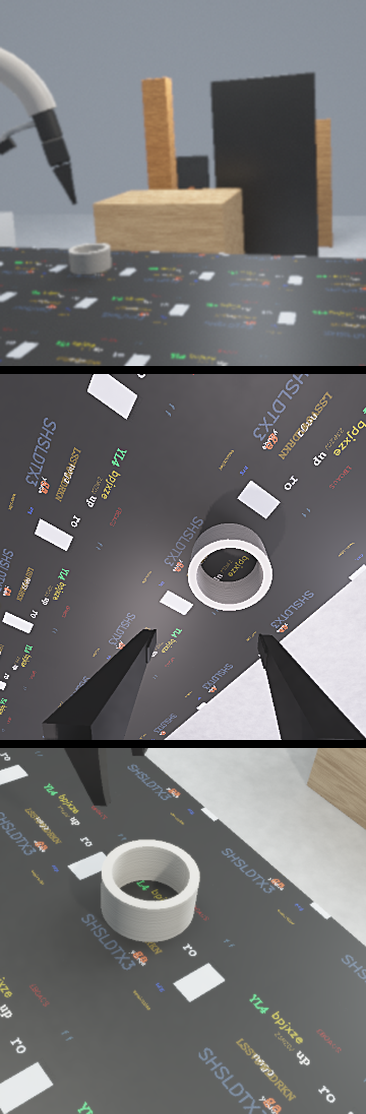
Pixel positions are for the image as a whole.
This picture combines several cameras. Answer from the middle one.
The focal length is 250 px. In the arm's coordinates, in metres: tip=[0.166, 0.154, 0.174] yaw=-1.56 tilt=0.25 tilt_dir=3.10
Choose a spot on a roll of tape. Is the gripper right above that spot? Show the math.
Roll of tape: pixel (233, 589)
Where the gripper would land: (212, 539)
Gap right in the picture ≈ 0.029 m
Gap up in the picture ≈ -0.062 m
Picture right, in the arm's axes = (cos(yaw), sin(yaw)) = (cos(-1.56), sin(-1.56)) = (0.011, -1.000)
Picture up, in the arm's axes = (-sin(yaw), cos(yaw)) = (1.000, 0.011)
Move = gap right × picture right + gap up × picture up = 0.029 × (0.011, -1.000) + (-0.062) × (1.000, 0.011) = (-0.062, -0.030) m
New position = tip + move = (0.166, 0.154) + (-0.062, -0.030) = (0.104, 0.124) m
Distance to move = √((-0.062)² + (-0.030)²) = 0.069 m
Lined up (within 0.02 m)? 0.069 ≥ 0.02, so no
